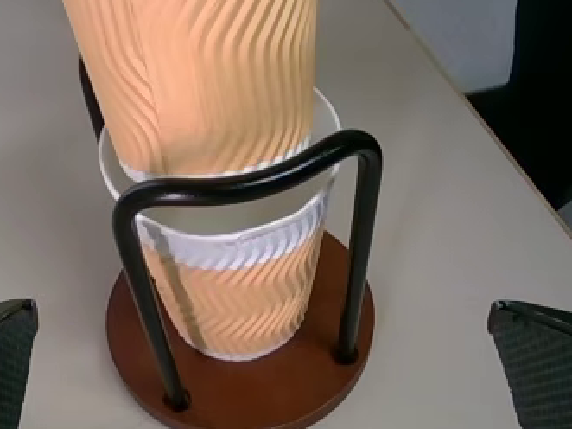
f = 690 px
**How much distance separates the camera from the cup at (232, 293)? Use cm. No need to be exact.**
That's 21 centimetres.

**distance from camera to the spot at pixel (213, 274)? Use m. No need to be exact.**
Somewhere near 0.20 metres.

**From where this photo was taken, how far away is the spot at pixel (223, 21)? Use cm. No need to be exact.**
Close to 14 centimetres.

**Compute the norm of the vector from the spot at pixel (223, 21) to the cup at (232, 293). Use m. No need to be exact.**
~0.09 metres

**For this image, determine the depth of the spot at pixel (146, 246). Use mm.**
The camera is 196 millimetres from the spot at pixel (146, 246).

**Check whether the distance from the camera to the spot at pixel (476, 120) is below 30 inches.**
Yes

